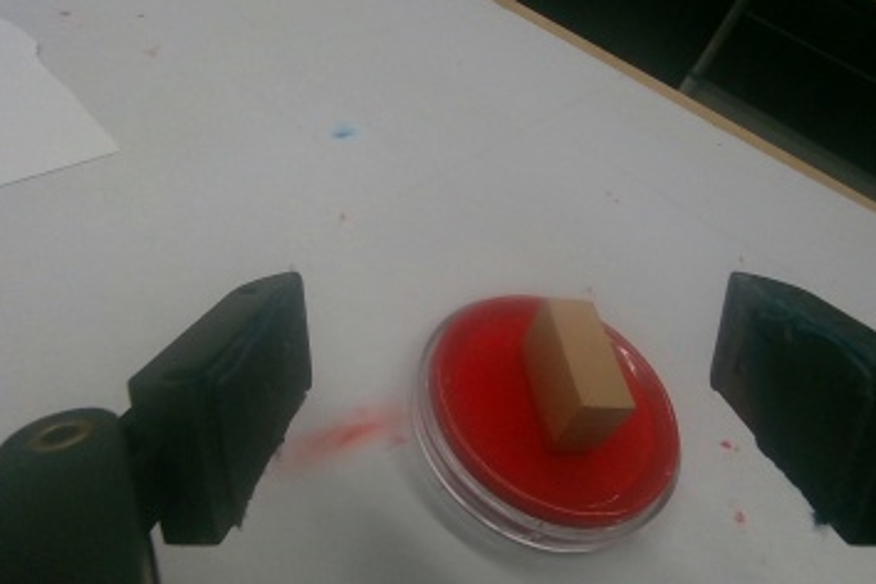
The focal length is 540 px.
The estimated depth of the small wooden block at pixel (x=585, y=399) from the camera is 5.0 inches.
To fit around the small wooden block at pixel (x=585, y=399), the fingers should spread 1.0 inches.
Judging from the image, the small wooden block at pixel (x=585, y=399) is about 1.5 inches long.
